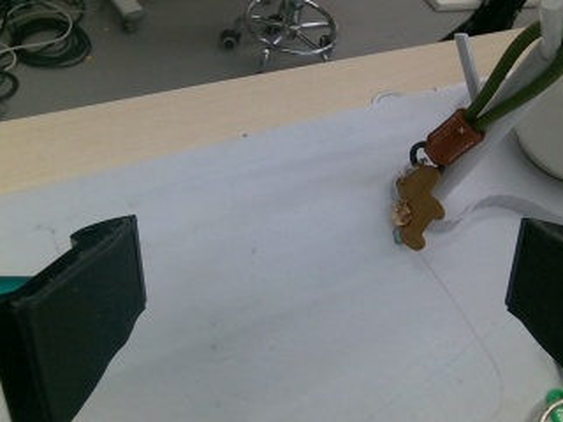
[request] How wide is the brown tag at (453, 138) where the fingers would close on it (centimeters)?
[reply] 2 centimeters
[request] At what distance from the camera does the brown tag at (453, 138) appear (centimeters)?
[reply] 23 centimeters
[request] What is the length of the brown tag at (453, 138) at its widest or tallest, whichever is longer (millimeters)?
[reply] 31 millimeters
